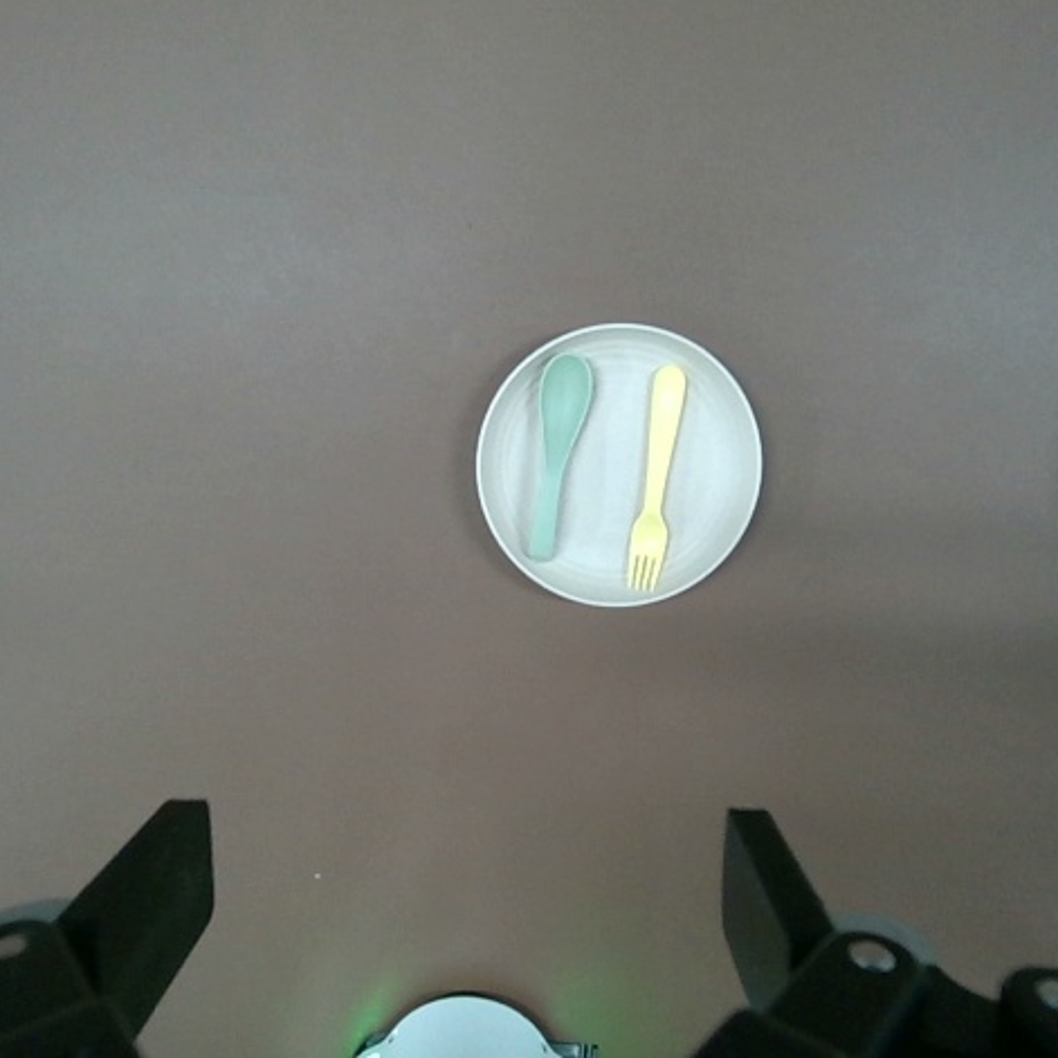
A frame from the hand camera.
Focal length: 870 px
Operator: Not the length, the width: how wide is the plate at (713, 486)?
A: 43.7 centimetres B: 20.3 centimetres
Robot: B
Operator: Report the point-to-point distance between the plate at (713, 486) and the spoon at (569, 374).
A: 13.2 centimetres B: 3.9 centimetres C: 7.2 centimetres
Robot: A
